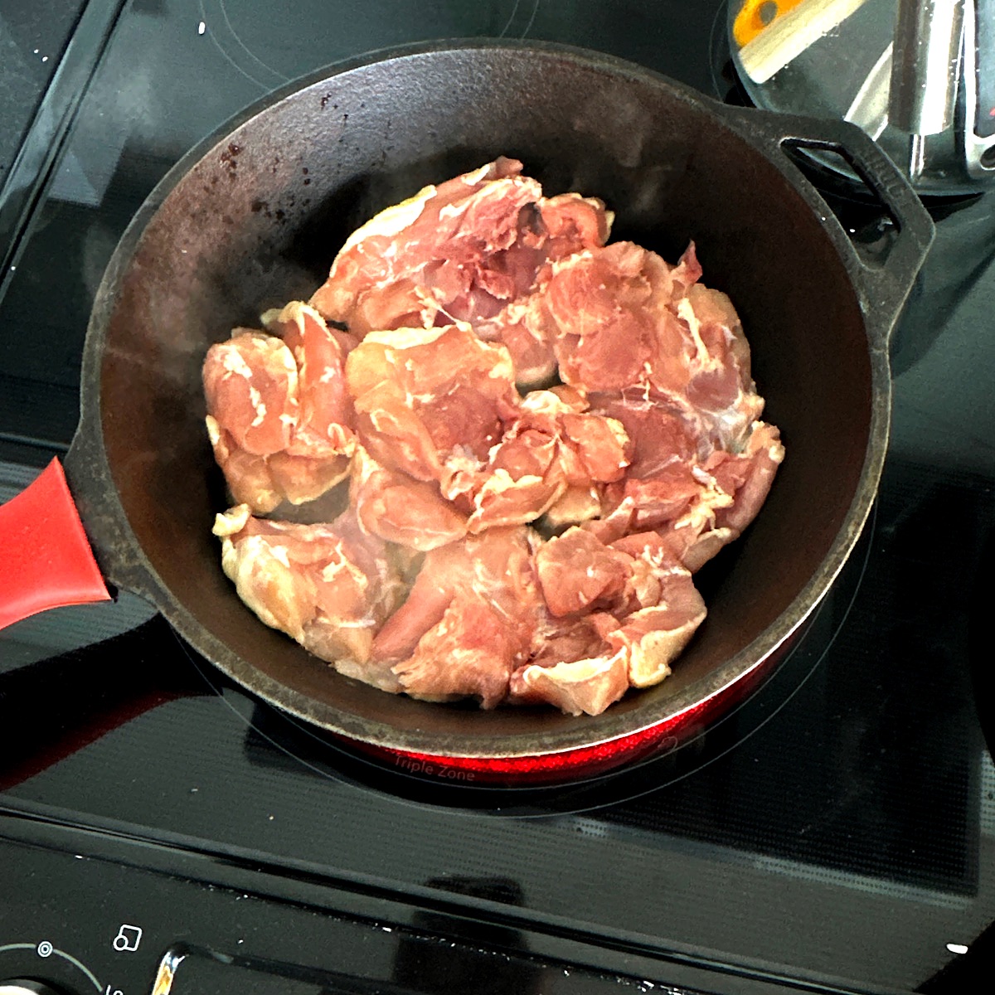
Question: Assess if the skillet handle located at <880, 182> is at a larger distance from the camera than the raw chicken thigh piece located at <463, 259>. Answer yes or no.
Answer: no

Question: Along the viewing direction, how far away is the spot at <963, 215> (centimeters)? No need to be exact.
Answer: roughly 55 cm

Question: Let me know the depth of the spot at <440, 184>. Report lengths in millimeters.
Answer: roughly 551 mm

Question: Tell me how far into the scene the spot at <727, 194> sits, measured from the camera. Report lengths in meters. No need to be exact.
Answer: roughly 0.52 m

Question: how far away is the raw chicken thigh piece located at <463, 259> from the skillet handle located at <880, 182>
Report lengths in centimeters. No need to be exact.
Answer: roughly 15 cm

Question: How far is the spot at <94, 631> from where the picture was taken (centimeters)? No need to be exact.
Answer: roughly 49 cm

